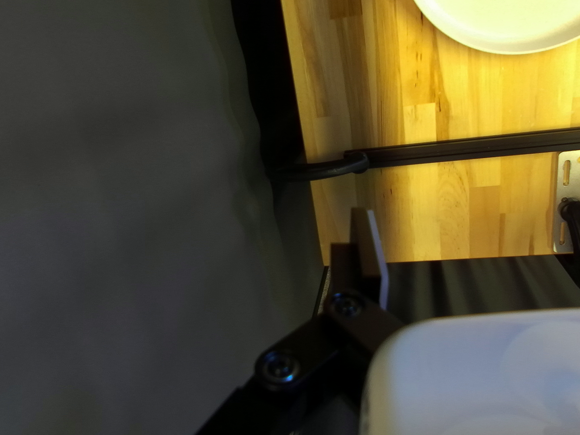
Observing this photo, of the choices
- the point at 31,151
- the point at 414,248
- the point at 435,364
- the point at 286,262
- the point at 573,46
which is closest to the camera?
the point at 435,364

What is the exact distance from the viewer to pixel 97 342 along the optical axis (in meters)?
0.318

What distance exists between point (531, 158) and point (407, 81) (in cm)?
16.7

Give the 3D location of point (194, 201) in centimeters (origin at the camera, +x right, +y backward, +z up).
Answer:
(-9.9, -45.6, 1.6)

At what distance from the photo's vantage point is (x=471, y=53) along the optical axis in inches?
17.26

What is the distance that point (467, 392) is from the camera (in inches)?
2.49

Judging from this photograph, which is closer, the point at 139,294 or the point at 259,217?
the point at 139,294

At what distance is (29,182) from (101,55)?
126 millimetres

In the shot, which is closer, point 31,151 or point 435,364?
point 435,364

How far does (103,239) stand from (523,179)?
1.453ft

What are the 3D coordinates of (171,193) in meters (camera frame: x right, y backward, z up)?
(-0.114, -0.421, 0.023)

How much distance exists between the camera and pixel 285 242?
2.248 ft

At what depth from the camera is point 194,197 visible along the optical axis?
0.456 meters

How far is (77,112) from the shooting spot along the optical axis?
0.321 meters

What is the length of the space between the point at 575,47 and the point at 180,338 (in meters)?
0.485

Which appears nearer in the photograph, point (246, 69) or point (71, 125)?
point (71, 125)

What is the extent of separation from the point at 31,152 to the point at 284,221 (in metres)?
0.424

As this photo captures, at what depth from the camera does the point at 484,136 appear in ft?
1.535

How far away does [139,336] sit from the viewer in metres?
0.359

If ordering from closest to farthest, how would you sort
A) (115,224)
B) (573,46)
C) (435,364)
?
(435,364) → (115,224) → (573,46)

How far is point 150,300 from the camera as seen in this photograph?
1.234 feet

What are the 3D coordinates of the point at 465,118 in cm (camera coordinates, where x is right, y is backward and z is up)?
(19.5, -46.5, 11.0)

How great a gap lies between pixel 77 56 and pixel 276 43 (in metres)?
0.236
